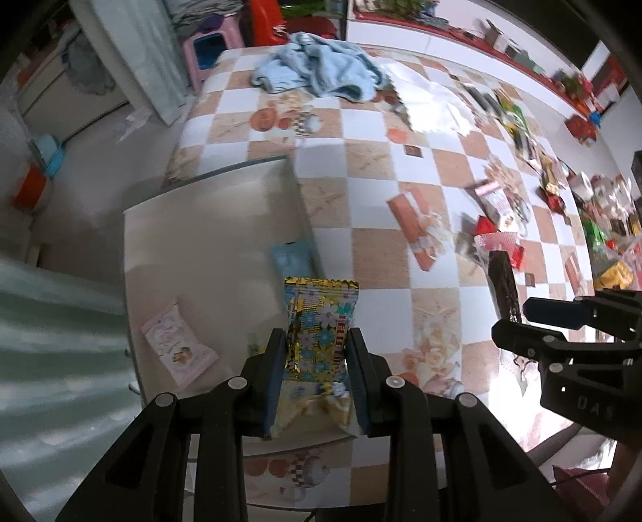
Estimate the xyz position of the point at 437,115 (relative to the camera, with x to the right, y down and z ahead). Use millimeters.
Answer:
(182, -236, 278)

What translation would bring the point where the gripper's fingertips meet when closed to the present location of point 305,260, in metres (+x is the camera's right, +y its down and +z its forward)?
(-0.008, -0.048, 0.101)

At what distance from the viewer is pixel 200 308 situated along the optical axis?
22.7 cm

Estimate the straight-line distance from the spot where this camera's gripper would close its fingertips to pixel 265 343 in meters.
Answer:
0.106

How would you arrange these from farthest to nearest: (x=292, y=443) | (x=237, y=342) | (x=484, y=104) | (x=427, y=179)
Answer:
(x=484, y=104) → (x=427, y=179) → (x=237, y=342) → (x=292, y=443)

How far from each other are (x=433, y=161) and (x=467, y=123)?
0.118m

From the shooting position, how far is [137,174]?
2.975ft

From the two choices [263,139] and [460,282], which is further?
[263,139]

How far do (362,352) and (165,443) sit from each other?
79 millimetres

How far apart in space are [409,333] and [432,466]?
0.204 m

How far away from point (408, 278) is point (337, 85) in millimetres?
279

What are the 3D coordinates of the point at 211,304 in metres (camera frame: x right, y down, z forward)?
(-0.102, 0.030, 0.228)

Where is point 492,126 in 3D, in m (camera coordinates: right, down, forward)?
(0.328, -0.274, 0.305)

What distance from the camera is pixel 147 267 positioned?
9.20 inches

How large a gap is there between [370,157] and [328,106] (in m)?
0.112

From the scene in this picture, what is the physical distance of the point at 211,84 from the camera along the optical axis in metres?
0.308

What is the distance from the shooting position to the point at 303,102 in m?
0.300

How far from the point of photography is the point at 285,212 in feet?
0.833

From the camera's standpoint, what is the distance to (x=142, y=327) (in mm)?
210

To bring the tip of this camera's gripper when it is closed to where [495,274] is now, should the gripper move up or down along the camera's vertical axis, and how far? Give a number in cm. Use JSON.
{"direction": "up", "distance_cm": 3.5}

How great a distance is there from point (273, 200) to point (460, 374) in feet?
0.928

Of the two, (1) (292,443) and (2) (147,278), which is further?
(2) (147,278)

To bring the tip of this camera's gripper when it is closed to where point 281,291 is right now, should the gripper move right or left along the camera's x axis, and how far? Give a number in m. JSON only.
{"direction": "left", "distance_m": 0.032}

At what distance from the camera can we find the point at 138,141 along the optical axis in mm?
955

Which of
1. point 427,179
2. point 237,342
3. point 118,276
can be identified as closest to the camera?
point 237,342

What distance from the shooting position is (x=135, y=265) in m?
0.227
